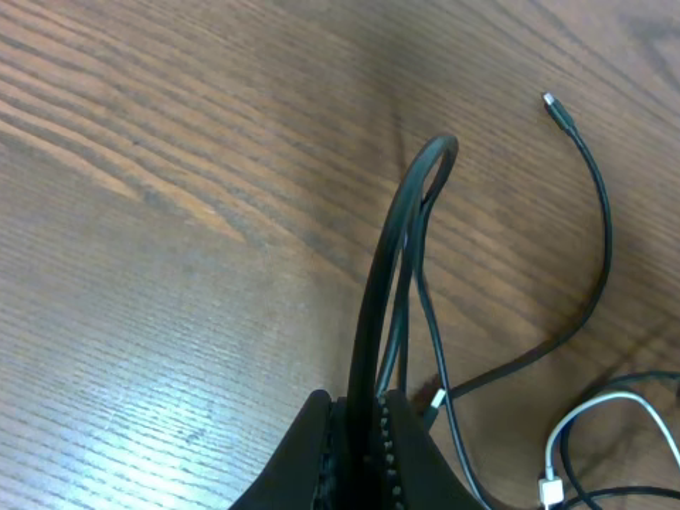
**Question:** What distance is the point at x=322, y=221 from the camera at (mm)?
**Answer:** about 273 millimetres

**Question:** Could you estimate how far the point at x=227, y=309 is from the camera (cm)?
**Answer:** about 26.1 centimetres

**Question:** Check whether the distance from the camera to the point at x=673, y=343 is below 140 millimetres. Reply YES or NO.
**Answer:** NO

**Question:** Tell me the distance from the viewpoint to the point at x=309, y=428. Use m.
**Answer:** about 0.075 metres

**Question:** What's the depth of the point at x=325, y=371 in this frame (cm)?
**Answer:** about 26.6 centimetres

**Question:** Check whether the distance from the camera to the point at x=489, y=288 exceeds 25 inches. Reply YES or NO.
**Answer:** NO

